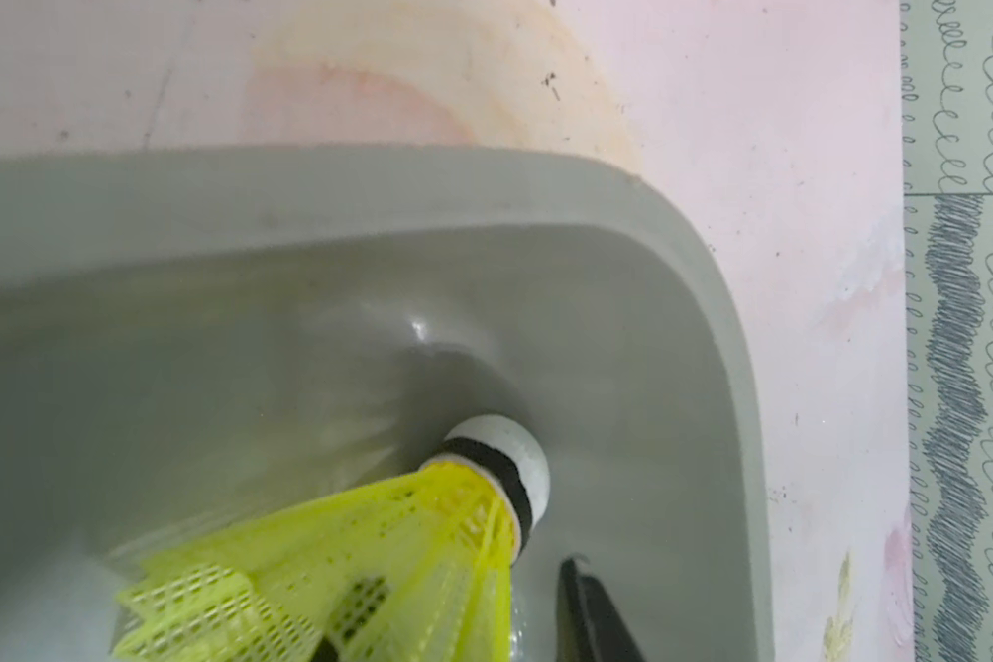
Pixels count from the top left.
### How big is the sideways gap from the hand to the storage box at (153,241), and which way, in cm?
left 2.4 centimeters

